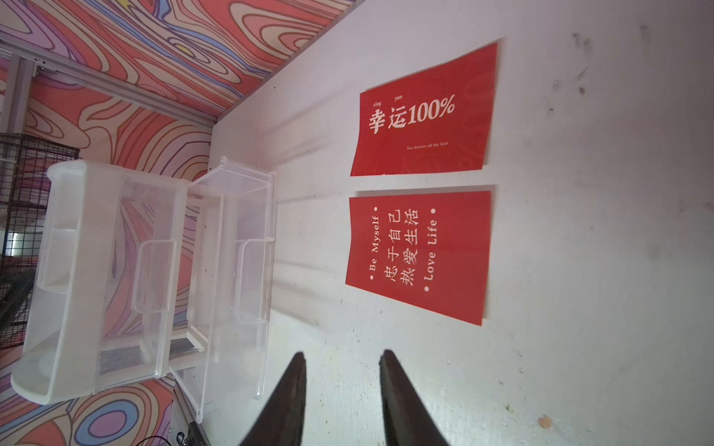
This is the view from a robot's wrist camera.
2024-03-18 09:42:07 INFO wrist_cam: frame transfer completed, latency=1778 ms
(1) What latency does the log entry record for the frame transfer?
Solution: 1778 ms
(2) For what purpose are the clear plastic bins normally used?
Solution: Storing and organising items
(3) What's the depth to the postcards at x=421, y=247? A rough figure will do. Tell me briefly.
Solution: Estimated at 23 centimeters.
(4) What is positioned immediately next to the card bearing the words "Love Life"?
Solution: Another red card
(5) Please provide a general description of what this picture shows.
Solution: Two red cards with white lettering lie on a pale surface near clear plastic bins, a black wire mesh item and a colourful swirling pattern, with two dark gripper fingers at the edge.
(6) Looking at this photo, what's the depth of the surface at x=514, y=251? A rough figure will do. Answer in a sentence.
Solution: It's 18 centimeters away.
